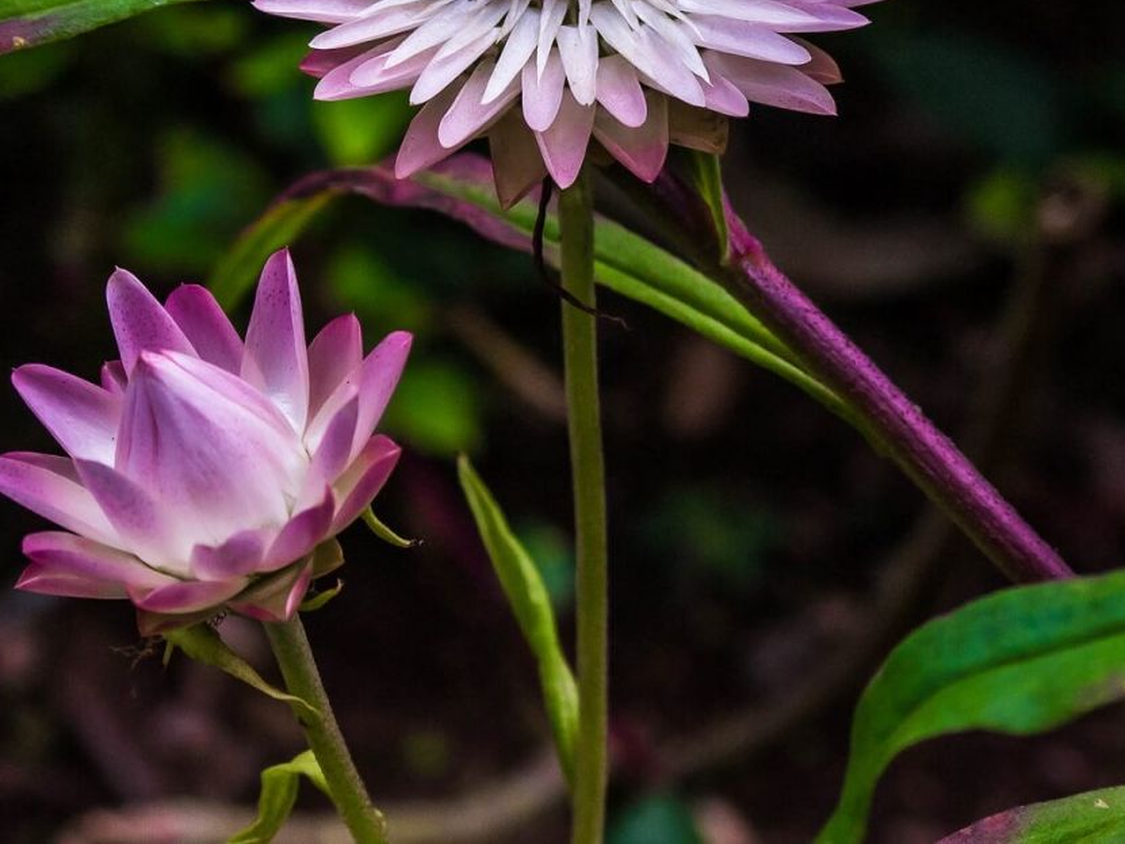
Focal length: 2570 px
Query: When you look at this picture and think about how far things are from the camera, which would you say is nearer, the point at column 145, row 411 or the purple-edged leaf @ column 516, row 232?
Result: The point at column 145, row 411.
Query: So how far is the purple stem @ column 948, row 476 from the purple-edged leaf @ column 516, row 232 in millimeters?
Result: About 40 mm.
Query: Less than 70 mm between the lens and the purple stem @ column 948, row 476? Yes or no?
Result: No.
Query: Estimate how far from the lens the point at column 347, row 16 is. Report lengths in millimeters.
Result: About 177 mm.
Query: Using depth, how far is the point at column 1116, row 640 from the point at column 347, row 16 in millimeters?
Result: About 65 mm.
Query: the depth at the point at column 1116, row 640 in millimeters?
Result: About 159 mm.
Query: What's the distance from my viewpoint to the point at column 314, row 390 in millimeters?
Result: About 171 mm.
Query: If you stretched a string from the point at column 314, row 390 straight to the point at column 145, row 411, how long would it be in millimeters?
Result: About 15 mm.
